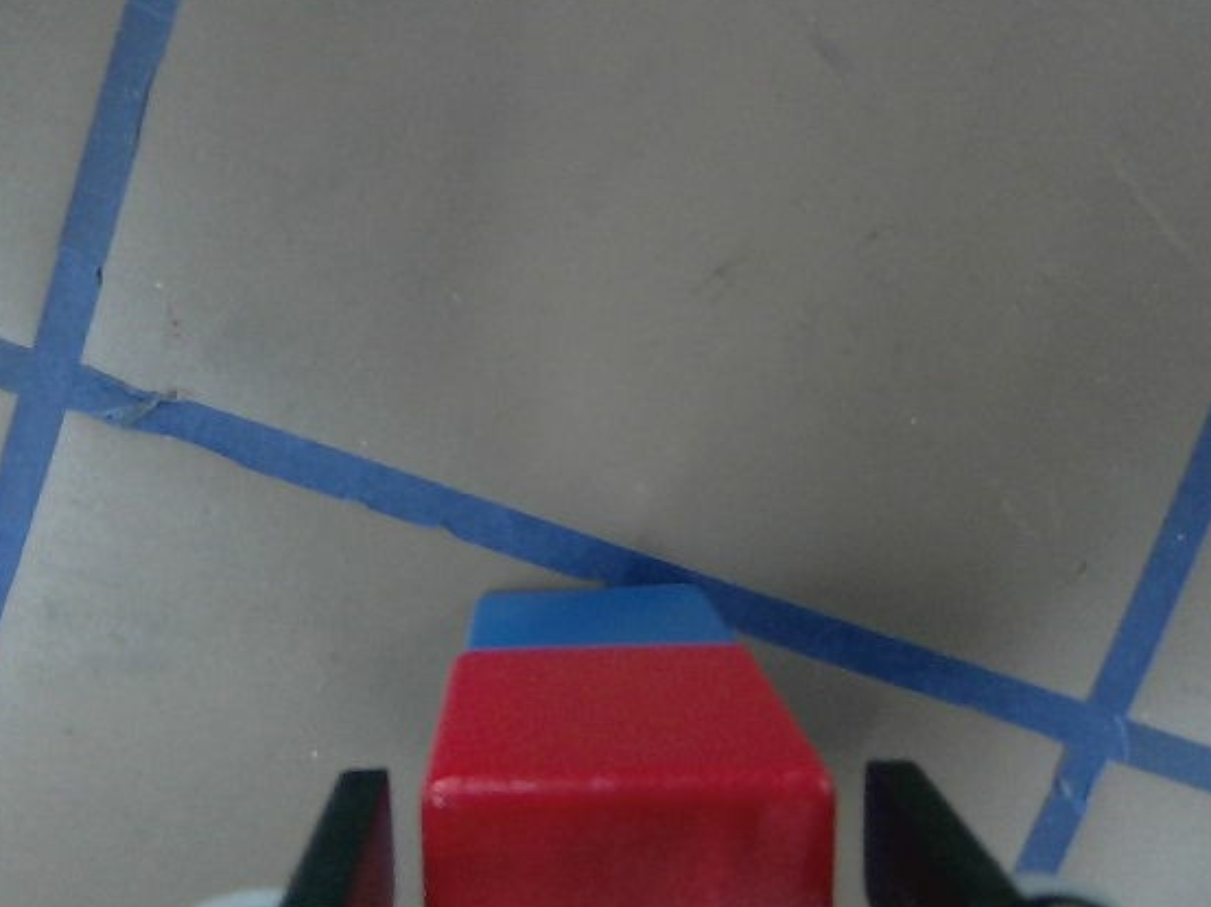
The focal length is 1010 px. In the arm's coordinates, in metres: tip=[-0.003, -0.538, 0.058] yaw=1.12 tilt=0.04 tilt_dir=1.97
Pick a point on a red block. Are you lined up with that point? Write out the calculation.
Red block: pixel (624, 835)
Going straight down, the gripper lands at: (625, 814)
Offset right in the image ≈ -0.003 m
Offset up in the image ≈ 0.012 m (as if seen from straight overhead; perspective puts the point's pixel below the landing spot)
Image right, in the arm's axes = (cos(yaw), sin(yaw)) = (cos(1.12), sin(1.12)) = (0.436, 0.900)
Image up, in the arm's axes = (-sin(yaw), cos(yaw)) = (-0.900, 0.436)
Move = offset right × image right + offset up × image up = -0.003 × (0.436, 0.900) + 0.012 × (-0.900, 0.436) = (-0.012, 0.003) m
Target = tip + move = (-0.003, -0.538) + (-0.012, 0.003) = (-0.015, -0.535) m
Length of the move = √((-0.012)² + 0.003²) = 0.012 m
Lined up (within 0.02 m)? 0.012 < 0.02, so yes
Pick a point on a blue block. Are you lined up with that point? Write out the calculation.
Blue block: pixel (602, 615)
Going straight down, the gripper lands at: (625, 814)
Offset right in the image ≈ -0.001 m
Offset up in the image ≈ 0.023 m
Image right, in the arm's axes = (cos(yaw), sin(yaw)) = (cos(1.12), sin(1.12)) = (0.436, 0.900)
Image up, in the arm's axes = (-sin(yaw), cos(yaw)) = (-0.900, 0.436)
Move = offset right × image right + offset up × image up = -0.001 × (0.436, 0.900) + 0.023 × (-0.900, 0.436) = (-0.021, 0.009) m
Target = tip + move = (-0.003, -0.538) + (-0.021, 0.009) = (-0.024, -0.529) m
Length of the move = √((-0.021)² + 0.009²) = 0.023 m
Lined up (within 0.02 m)? 0.023 ≥ 0.02, so no
